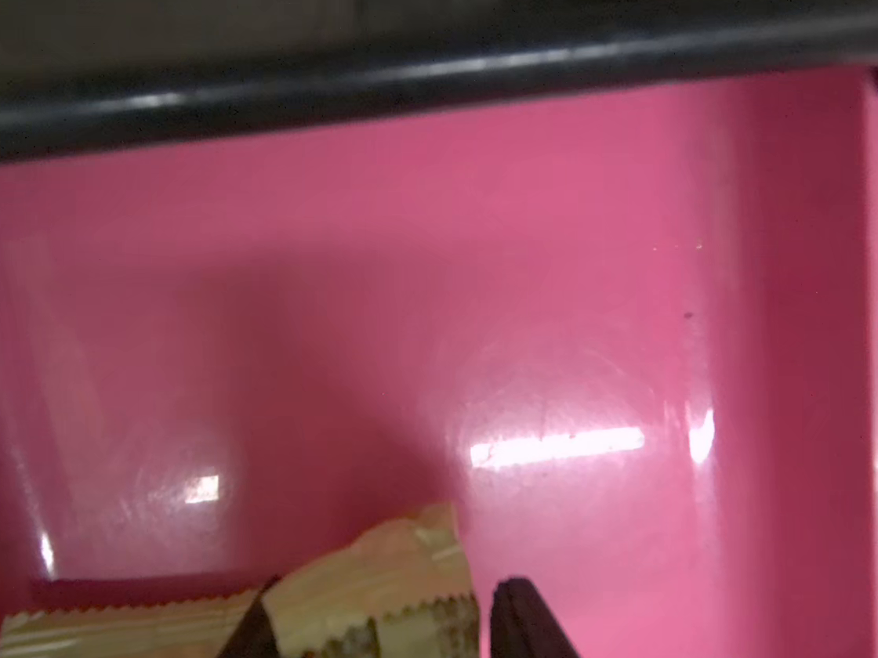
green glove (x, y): no green glove in this image
wrist image vertical delta from the tool axis to the yellow cookie packet at (384, 565): 0.5 inches up
